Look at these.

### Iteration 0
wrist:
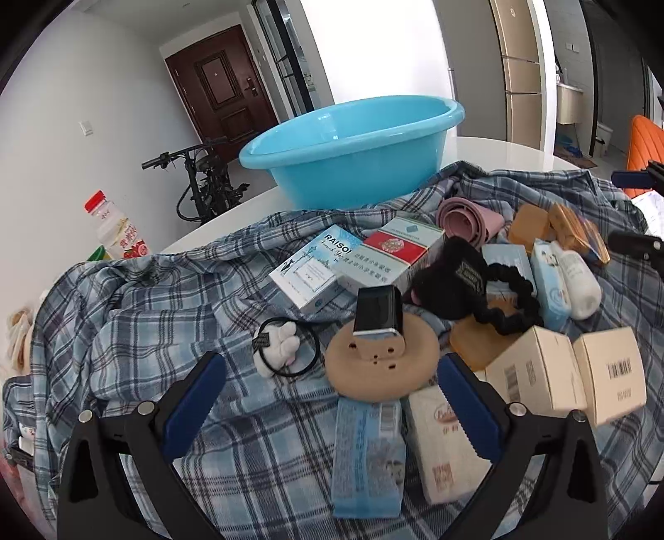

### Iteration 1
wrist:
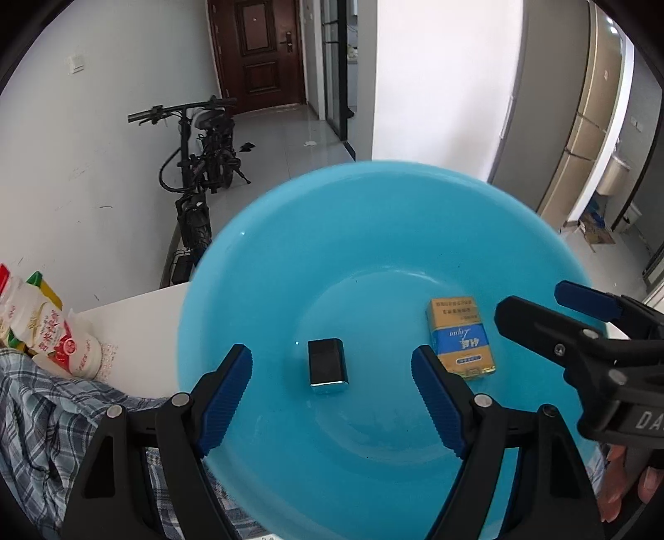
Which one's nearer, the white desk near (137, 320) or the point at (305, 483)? The point at (305, 483)
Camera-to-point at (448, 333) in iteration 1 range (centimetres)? 22.1 cm
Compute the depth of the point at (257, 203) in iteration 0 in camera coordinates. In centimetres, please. 44.6 cm
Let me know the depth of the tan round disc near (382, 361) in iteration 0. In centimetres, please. 16.1 cm
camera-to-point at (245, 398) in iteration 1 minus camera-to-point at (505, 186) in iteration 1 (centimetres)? -125.2 cm
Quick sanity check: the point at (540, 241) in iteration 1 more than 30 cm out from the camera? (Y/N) N
